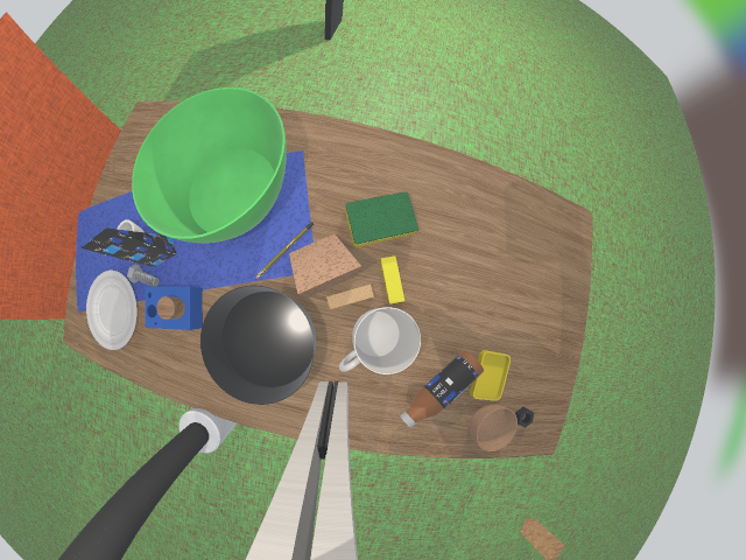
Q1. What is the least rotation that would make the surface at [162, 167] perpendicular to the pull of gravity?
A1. 77 deg.

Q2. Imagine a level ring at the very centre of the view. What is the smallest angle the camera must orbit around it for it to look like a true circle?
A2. 9 deg.

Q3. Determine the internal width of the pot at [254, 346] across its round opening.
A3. 17 centimetres.

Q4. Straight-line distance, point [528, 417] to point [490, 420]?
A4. 10 centimetres.

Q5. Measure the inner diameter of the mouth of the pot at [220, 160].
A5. 25 centimetres.

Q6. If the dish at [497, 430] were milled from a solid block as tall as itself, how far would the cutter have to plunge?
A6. 4 centimetres.

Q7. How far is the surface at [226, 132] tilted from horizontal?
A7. 71 deg.

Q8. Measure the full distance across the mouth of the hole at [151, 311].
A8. 2 centimetres.

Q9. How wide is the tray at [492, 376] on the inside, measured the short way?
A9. 6 centimetres.

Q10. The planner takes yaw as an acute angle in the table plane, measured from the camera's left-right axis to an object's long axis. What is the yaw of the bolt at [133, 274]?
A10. 17 deg.

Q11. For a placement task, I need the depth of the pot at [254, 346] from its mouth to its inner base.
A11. 9 centimetres.

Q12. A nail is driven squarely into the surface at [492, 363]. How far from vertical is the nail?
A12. 0 deg.

